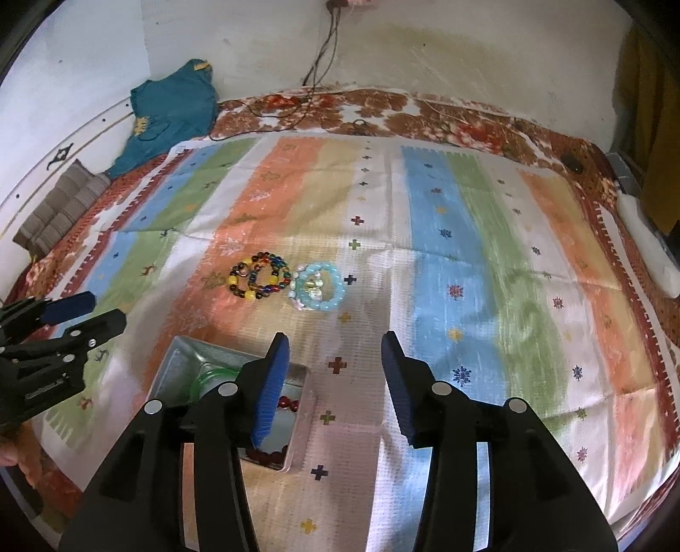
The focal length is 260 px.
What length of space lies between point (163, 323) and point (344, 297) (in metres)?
0.245

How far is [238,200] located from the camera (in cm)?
45.3

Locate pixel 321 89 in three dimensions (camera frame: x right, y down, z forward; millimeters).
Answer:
(-64, -698, 788)

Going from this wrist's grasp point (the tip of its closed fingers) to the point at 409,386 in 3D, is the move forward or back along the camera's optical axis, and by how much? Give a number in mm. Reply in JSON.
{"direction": "back", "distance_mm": 48}

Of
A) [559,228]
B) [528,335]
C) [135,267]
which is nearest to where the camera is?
[528,335]

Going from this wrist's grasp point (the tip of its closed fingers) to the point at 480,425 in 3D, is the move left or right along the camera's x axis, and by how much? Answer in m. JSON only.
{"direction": "right", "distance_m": 0.042}

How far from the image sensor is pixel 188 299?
0.314 m

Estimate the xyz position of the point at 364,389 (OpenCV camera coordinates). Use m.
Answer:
(0.025, 0.111, 0.242)

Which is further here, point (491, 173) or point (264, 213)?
point (491, 173)

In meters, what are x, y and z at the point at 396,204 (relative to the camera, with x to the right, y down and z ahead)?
(0.098, -0.125, 0.429)

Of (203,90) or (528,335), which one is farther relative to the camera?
(203,90)

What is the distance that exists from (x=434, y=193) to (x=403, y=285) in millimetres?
235

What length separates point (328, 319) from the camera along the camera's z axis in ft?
0.990

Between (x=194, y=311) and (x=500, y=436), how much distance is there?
0.344 meters

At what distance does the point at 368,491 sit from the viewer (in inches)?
6.62

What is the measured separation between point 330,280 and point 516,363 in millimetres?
261

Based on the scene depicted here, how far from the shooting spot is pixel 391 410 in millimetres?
219

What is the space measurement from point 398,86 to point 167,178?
0.816m

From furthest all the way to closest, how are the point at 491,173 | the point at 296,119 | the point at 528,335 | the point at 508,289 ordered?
the point at 296,119 → the point at 491,173 → the point at 508,289 → the point at 528,335

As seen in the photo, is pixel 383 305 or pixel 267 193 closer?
pixel 383 305

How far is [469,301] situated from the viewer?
309 millimetres

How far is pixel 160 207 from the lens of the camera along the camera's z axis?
463 mm

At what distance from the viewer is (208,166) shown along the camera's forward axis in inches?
21.83

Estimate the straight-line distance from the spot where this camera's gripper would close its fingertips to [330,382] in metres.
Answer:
0.143

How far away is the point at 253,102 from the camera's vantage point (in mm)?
797

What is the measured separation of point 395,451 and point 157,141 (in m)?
1.013

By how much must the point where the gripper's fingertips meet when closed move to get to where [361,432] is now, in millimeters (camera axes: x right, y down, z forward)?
(19, 105, 81)
